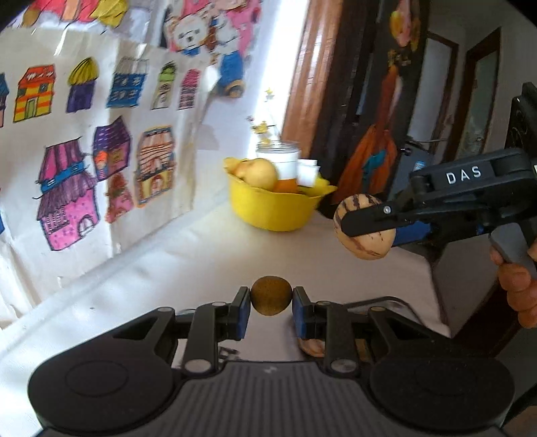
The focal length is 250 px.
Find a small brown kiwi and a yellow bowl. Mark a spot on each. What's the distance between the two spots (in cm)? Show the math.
Small brown kiwi: pixel (270, 296), depth: about 13.7 cm
Yellow bowl: pixel (272, 212), depth: about 42.5 cm
Gap in the image plane: about 7.1 cm
Depth gap = 42.5 - 13.7 = 28.8 cm
Straight-line distance = sqrt(gap in the image plane^2 + depth gap^2) = sqrt(7.1^2 + 28.8^2) = 29.7 cm
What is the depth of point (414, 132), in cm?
186.0
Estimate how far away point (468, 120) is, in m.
1.518
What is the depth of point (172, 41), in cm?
23.0
